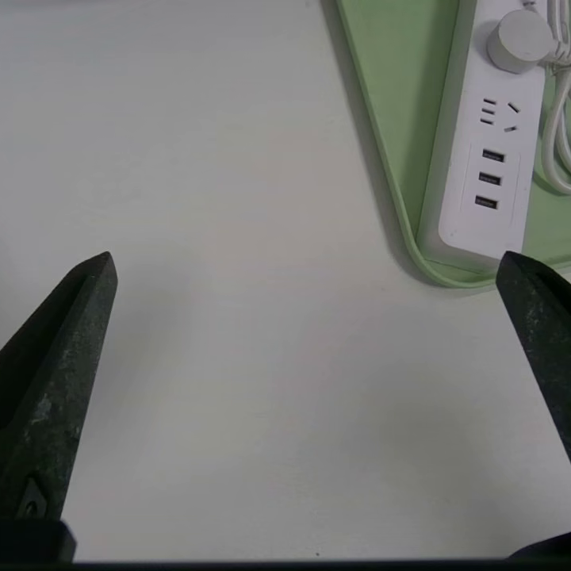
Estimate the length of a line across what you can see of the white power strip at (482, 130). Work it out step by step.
Real size ≈ 5.5 cm
Edges: (438, 124), (537, 139)
Apparent size = √((537 - 438)² + (139 - 124)²) = 100 px
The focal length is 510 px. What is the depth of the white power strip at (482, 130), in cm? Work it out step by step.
Distance from the camera = focal length × real size / apparent size = 510 × 5.5 / 100 = 28.1 cm
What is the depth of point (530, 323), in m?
0.11
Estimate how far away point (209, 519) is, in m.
0.27
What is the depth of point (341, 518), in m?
0.27
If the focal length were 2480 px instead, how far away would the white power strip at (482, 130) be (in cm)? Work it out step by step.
Distance from the camera = focal length × real size / apparent size = 2480 × 5.5 / 100 = 136.4 cm
